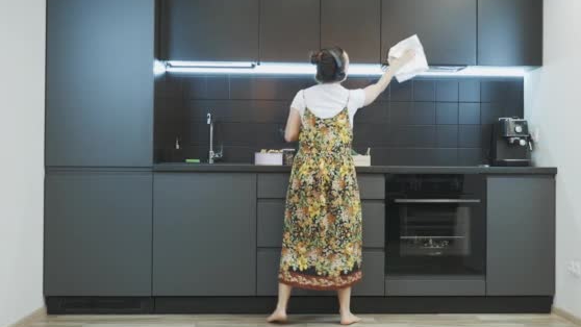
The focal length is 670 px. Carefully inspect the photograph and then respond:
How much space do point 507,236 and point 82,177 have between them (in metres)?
2.40

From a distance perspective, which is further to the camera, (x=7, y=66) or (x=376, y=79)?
(x=376, y=79)

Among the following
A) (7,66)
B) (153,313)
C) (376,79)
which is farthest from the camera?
(376,79)

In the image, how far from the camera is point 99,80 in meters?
3.73

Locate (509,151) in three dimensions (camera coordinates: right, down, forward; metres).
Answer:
(1.36, -0.07, 4.15)

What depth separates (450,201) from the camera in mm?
3870

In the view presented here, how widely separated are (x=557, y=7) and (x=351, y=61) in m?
1.22

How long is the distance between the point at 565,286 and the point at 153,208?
2314mm

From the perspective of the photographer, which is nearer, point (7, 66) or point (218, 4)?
point (7, 66)

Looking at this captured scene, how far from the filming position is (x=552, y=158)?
3.88 meters

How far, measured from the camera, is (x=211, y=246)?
3.73 metres

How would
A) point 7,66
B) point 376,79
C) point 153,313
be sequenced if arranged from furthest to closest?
1. point 376,79
2. point 153,313
3. point 7,66

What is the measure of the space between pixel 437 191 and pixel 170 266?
1.57 metres

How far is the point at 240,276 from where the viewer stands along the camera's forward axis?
3743 millimetres

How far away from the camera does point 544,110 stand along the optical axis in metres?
4.05

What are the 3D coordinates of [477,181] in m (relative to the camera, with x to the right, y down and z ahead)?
(1.07, 0.10, 3.84)

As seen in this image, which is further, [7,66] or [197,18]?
[197,18]

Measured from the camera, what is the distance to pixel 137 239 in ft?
12.2

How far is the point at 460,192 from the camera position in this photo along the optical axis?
3.86 m

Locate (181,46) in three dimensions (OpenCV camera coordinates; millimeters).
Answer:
(-647, -696, 4022)

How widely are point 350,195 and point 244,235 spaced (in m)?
0.67

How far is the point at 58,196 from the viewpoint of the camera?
369 centimetres

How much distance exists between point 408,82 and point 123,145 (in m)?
1.92
